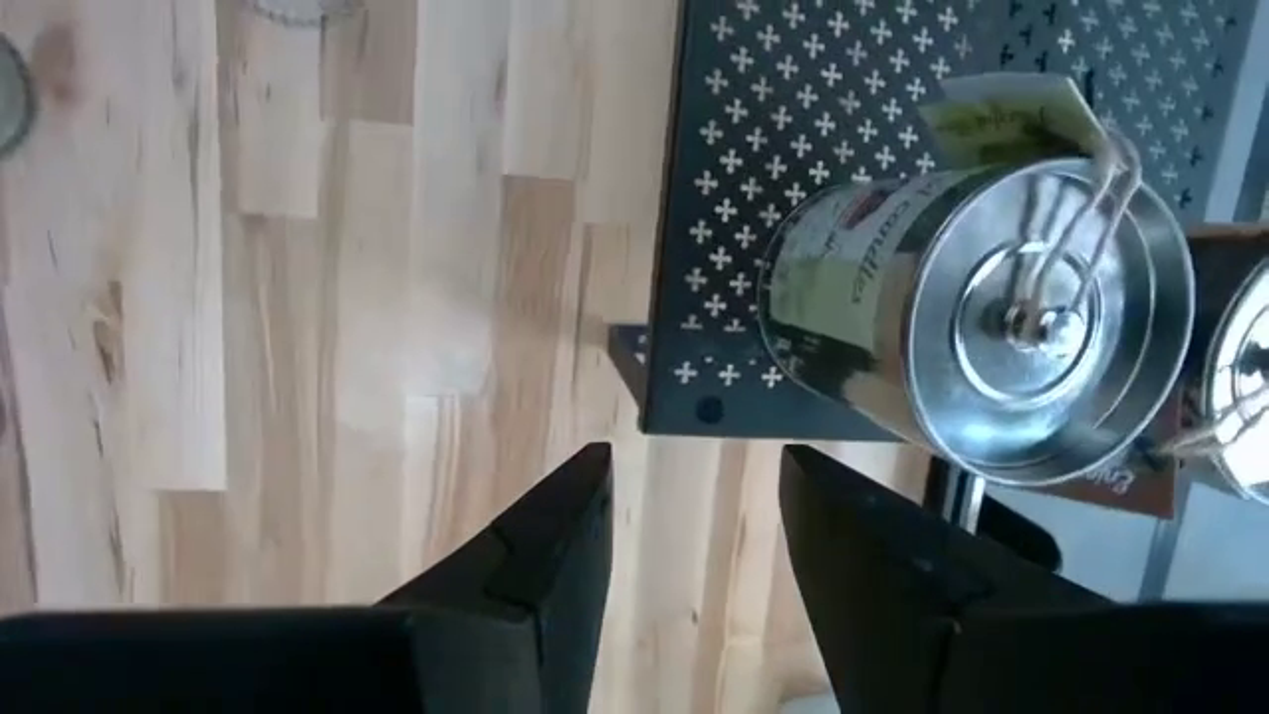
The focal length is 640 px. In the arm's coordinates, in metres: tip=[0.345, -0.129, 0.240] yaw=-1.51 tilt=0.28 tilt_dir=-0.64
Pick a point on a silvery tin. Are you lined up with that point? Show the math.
Silvery tin: at (982, 318)
Where the gripper would land: (580, 325)
Gap right in the image ≈ 0.071 m
Gap up in the image ≈ 0.023 m
Image right, in the arm's axes = (cos(yaw), sin(yaw)) = (cos(-1.51), sin(-1.51)) = (0.061, -0.998)
Image up, in the arm's axes = (-sin(yaw), cos(yaw)) = (0.998, 0.061)
Move = gap right × image right + gap up × image up = 0.071 × (0.061, -0.998) + 0.023 × (0.998, 0.061) = (0.027, -0.069) m
Goal = tip + move = (0.345, -0.129) + (0.027, -0.069) = (0.372, -0.198) m
Length of the move = √(0.027² + (-0.069)²) = 0.074 m
Lined up (within 0.02 m)? 0.074 ≥ 0.02, so no
